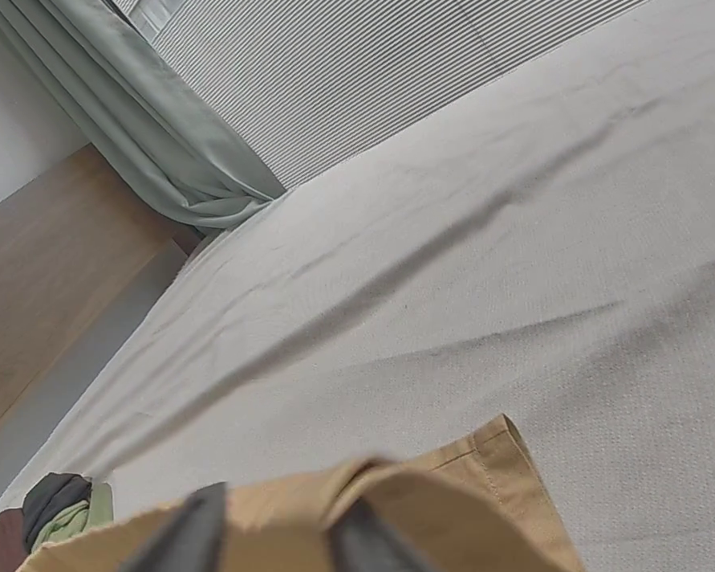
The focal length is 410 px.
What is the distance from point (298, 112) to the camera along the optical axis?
1022mm

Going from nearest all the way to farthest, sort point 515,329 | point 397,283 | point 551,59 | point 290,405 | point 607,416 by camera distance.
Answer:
1. point 607,416
2. point 515,329
3. point 290,405
4. point 397,283
5. point 551,59

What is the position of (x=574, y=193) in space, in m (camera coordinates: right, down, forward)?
(0.197, -0.080, 0.357)

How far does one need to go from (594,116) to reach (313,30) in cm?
71.4

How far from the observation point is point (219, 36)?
3.044 ft

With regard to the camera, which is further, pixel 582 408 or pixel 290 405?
pixel 290 405

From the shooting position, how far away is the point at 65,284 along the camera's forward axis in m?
0.868

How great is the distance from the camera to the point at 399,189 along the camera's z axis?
0.626 m

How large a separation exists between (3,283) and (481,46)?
122.2cm

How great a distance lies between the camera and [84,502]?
0.373 meters

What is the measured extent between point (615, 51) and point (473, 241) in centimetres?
43.1

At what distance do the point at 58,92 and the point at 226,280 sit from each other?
79.8 centimetres

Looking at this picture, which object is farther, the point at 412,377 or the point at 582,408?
the point at 412,377

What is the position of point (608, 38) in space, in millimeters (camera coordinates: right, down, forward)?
(431, -391, 584)

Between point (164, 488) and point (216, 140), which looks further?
point (216, 140)

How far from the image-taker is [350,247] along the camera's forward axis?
0.561 metres

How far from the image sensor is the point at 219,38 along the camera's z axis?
3.052 ft

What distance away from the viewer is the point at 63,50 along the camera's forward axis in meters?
0.840

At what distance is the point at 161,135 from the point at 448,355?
40.27 inches

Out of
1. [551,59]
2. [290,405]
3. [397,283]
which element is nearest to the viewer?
[290,405]

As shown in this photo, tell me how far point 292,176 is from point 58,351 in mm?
771

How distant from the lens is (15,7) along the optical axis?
29.99 inches

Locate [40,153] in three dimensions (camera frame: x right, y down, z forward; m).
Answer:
(-0.877, -0.376, 0.915)
